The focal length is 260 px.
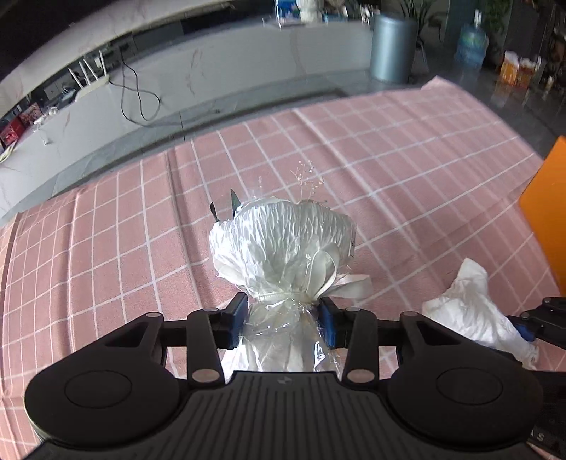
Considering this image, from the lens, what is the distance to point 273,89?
3.852ft

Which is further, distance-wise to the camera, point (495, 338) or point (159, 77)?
point (159, 77)

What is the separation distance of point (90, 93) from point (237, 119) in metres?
0.742

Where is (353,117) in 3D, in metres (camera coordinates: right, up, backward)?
(0.095, 0.165, -0.332)

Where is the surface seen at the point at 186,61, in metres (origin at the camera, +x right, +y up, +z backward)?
(-0.444, 0.794, -0.942)

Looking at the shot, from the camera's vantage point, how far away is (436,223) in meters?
0.233

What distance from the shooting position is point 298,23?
1030 mm

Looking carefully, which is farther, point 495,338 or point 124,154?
point 124,154

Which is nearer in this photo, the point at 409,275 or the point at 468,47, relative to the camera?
the point at 409,275

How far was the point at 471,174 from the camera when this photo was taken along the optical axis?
268mm

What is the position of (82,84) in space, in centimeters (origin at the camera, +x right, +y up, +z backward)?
(-104.3, 78.4, -88.2)

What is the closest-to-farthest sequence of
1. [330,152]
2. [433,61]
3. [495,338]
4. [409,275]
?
[495,338]
[409,275]
[330,152]
[433,61]

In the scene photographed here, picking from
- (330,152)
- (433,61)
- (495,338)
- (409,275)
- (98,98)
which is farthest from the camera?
(433,61)

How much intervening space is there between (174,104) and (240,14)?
624 millimetres

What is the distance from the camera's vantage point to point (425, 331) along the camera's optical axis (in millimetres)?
82

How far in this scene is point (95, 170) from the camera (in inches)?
38.70

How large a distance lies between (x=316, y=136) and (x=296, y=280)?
241mm

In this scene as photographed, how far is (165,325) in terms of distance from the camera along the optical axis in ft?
0.281

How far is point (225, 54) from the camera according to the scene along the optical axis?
99.3 centimetres

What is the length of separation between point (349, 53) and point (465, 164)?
1300 millimetres

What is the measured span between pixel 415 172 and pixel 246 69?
1.153 m

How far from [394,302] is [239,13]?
1.524 m

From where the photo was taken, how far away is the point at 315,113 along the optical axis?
34.1cm
